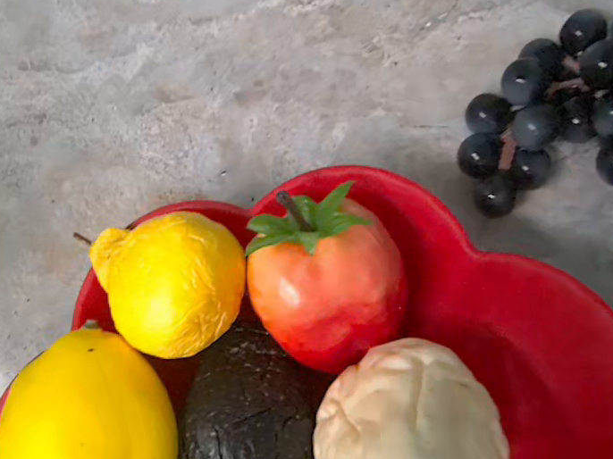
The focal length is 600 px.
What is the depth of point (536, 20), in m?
0.293
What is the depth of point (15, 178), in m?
0.334
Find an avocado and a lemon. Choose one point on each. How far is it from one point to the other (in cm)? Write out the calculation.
Avocado: at (247, 426), depth ≈ 22.0 cm
Lemon: at (169, 266), depth ≈ 21.1 cm
Gap in the image plane ≈ 6.1 cm
Depth gap = 22.0 - 21.1 = 0.9 cm
Distance = √(gap in the image plane² + depth gap²) = √(6.1² + 0.9²) = 6.2 cm
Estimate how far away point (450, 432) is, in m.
0.186
